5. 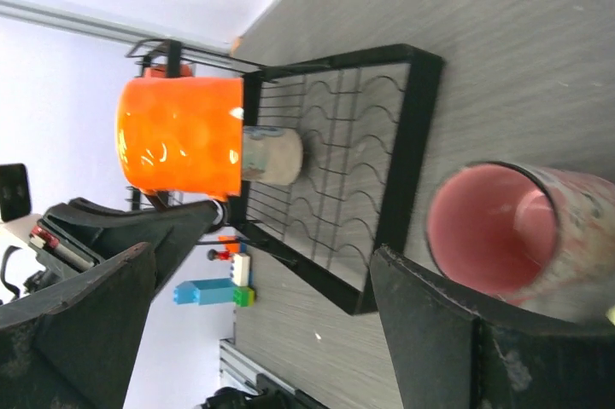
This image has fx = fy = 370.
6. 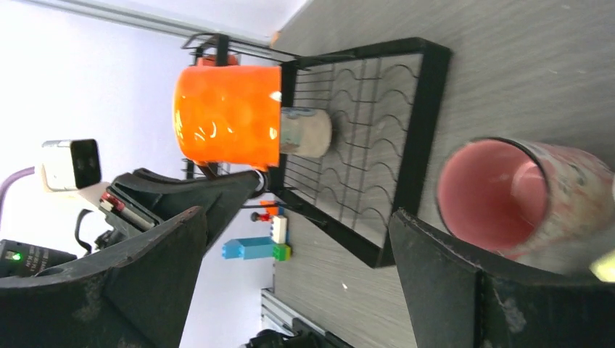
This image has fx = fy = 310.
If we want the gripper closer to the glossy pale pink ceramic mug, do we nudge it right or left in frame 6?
Right.
